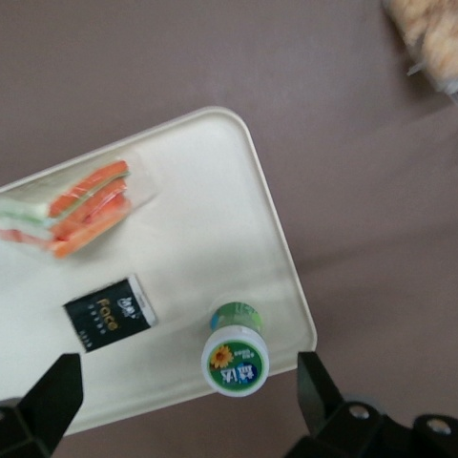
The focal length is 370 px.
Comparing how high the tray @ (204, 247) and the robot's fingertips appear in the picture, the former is higher.
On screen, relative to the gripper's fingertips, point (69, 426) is lower.
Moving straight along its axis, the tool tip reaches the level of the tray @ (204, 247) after 8 in.
